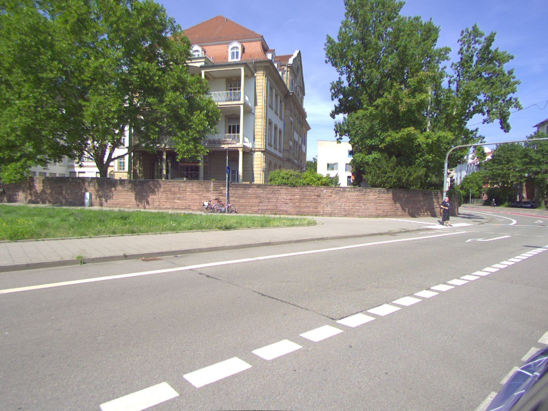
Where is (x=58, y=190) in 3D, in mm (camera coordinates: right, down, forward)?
(-18459, -1235, 28145)

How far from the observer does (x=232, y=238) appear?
38.3 ft

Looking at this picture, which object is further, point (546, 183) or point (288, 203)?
point (546, 183)

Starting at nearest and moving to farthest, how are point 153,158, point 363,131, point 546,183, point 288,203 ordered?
1. point 288,203
2. point 363,131
3. point 153,158
4. point 546,183

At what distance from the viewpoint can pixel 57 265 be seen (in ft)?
23.7

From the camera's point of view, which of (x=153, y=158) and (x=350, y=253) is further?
(x=153, y=158)

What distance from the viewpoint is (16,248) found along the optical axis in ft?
27.0

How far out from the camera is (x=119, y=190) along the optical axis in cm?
2655

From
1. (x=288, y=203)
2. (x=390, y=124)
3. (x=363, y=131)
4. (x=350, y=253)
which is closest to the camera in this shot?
(x=350, y=253)

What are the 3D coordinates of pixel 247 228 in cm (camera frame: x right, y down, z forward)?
(-117, 94, 1456)

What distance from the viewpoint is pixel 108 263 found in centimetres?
771

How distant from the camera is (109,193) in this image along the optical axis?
2679cm

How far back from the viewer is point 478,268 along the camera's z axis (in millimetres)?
8187

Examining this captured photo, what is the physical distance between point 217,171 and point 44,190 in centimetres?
1693

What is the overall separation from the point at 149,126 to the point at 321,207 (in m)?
14.5

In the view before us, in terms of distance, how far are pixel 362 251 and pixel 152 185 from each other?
64.7 feet

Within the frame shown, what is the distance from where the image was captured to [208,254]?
9.21 m

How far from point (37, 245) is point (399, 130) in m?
27.4

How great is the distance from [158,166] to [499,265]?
34560 mm

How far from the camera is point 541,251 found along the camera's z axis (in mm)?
11011

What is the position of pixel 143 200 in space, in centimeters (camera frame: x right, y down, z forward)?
(-1022, -35, 2610)

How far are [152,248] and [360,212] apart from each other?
66.8ft

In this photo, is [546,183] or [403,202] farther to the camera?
[546,183]
